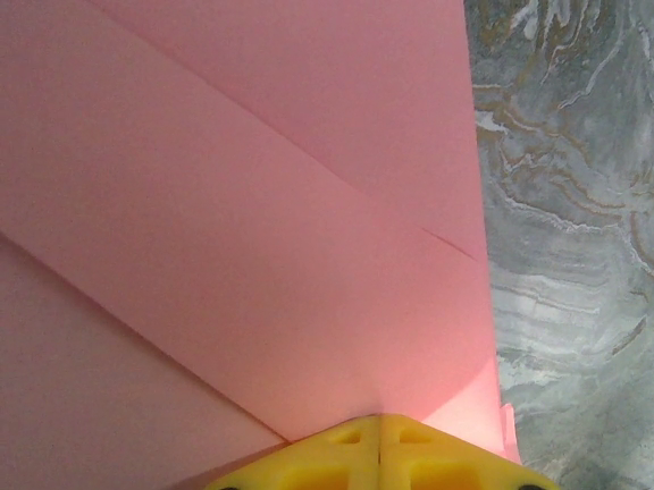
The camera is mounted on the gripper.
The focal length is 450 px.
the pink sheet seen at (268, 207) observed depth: 6.8 centimeters
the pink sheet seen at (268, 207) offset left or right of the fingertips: left by 1.7 centimeters
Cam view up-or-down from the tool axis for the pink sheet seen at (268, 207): up
